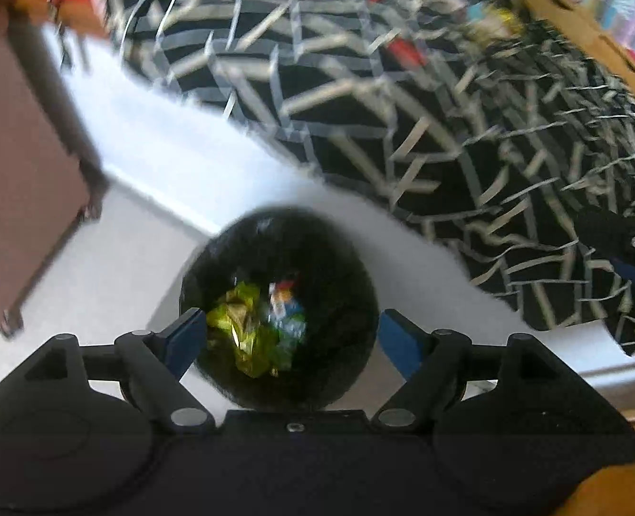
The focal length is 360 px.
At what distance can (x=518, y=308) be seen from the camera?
0.419m

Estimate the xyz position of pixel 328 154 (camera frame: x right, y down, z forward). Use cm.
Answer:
(1.3, -11.1, 37.3)

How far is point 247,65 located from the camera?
30.9 centimetres

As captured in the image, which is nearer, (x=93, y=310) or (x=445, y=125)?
(x=445, y=125)

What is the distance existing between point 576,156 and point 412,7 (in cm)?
30.8

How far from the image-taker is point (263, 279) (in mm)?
670

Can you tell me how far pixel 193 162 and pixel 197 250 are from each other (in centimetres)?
35.8

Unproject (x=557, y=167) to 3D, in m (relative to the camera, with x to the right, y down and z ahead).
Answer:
(0.287, -0.099, 0.341)

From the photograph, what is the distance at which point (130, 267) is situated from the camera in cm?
85.6

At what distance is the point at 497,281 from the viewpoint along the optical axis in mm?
409

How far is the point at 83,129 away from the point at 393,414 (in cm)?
93.3

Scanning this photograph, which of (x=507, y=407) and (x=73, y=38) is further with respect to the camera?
(x=73, y=38)

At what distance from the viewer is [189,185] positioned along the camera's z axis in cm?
68.4

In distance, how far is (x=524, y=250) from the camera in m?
0.350

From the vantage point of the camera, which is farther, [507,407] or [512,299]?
[512,299]

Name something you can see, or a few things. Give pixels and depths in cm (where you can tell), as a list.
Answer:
- black bin (345,272): 56.9 cm
- crumpled yellow-green wrapper (240,328): 57.4 cm
- cardboard box (572,19)

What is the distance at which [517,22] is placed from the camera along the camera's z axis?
49.6 cm

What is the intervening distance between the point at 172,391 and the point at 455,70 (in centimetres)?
43.5
